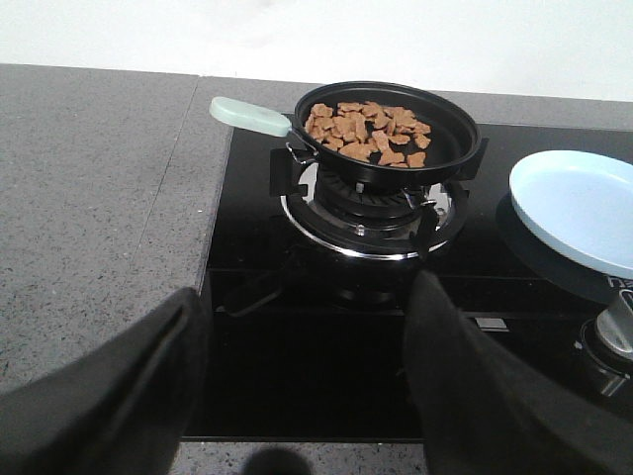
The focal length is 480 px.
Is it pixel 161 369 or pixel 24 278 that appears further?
pixel 24 278

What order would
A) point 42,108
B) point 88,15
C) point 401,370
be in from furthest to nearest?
point 88,15 → point 42,108 → point 401,370

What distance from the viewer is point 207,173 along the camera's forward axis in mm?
503

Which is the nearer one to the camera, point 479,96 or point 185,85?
point 185,85

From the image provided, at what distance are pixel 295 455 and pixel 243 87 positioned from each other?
0.494 metres

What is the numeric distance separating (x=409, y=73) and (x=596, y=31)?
0.255 metres

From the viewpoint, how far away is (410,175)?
372 millimetres

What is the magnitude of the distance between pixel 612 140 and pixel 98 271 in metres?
0.616

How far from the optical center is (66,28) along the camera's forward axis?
630mm

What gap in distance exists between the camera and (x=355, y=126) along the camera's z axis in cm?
44.8

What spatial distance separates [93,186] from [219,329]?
0.711 feet

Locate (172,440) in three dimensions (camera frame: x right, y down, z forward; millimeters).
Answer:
(-29, 44, 97)

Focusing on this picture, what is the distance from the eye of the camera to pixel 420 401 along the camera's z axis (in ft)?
0.356

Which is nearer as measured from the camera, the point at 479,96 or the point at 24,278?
the point at 24,278

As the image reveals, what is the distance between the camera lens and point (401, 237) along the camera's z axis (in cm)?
42.6

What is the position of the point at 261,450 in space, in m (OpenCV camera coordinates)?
(-0.033, 0.140, 0.291)

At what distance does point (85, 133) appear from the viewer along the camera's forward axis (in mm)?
544

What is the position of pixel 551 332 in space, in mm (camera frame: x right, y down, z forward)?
(180, 89, 375)

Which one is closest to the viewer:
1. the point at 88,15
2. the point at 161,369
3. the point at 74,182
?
the point at 161,369

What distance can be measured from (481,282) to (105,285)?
30.4 cm

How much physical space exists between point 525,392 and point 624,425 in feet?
0.044

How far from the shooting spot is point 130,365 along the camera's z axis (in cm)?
8.0

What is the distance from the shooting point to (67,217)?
0.435 metres
